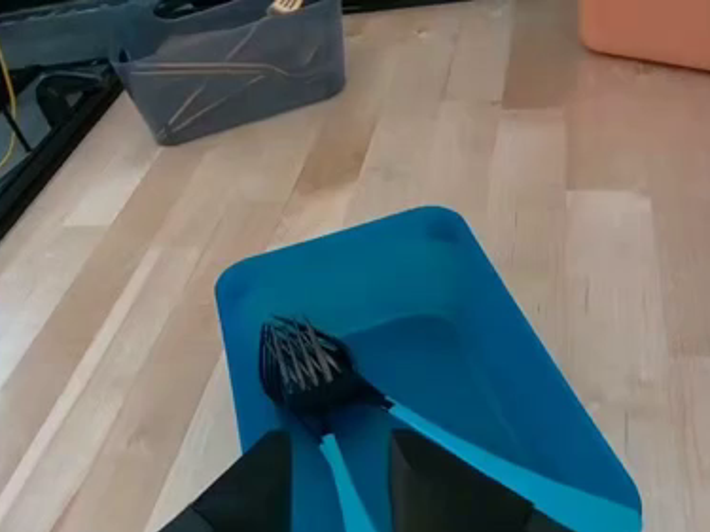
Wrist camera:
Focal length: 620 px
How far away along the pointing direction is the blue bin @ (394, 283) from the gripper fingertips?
22.9 centimetres
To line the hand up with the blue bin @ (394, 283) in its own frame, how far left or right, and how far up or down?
Right 5.1 centimetres and down 2.6 centimetres
